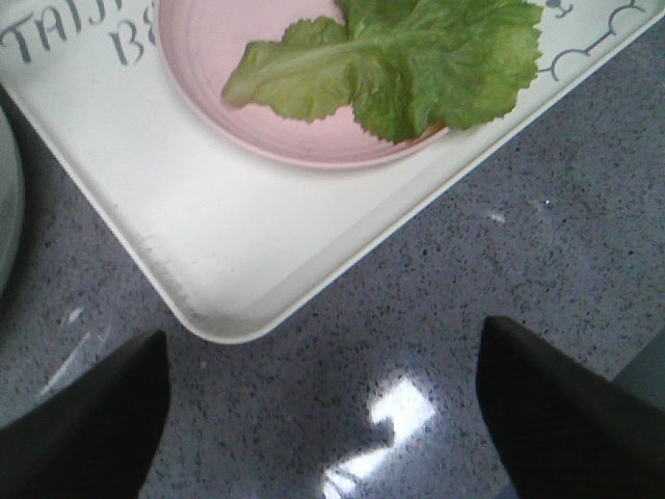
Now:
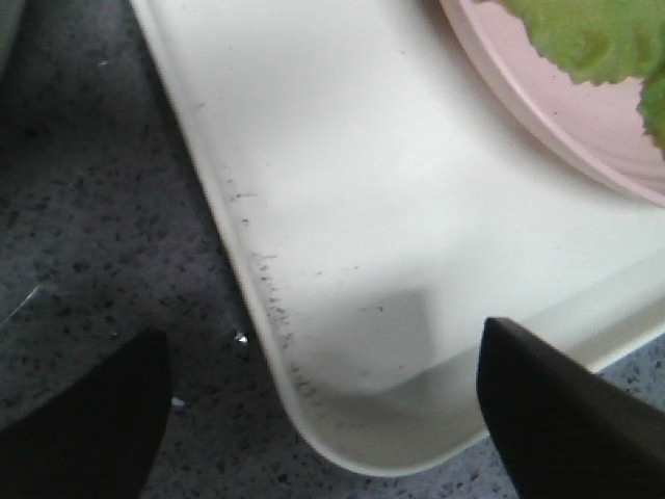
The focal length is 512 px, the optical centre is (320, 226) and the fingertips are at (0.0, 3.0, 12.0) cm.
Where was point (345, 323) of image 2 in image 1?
[215, 281]
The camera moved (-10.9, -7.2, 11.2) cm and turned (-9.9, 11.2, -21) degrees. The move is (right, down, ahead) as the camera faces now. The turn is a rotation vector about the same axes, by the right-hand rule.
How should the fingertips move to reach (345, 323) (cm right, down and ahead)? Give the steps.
Same point in image 1: (215, 281)
Lens distortion: small
With the camera's turn undone = (215, 281) rotated by (9.9, -11.2, 21) degrees = (109, 131)
Parallax in x = 109 - 345 = -236 px
Pixels from centre = 109 - 320 = -211 px
Depth = (focal length * move right - pixels from centre * move ahead) / parallax = (512 * (-10.9) - (-211) * 11.2) / (-236) = (-5580.8 - (-2363.2)) / (-236) = -3217.6 / (-236) = 13.6 cm
Right of the camera = (x - centre x) * depth / focal length = (345 - 320) * 13.6 / 512 = 0.7 cm
Down from the camera = (y - centre y) * depth / focal length = (323 - 226) * 13.6 / 512 = 2.6 cm
Offset = (right, down, depth) - fingertips = (0.7, 2.6, 13.6) - (0.0, 3.0, 12.0) = (0.7, -0.4, 1.6) cm
Between the fingers? no
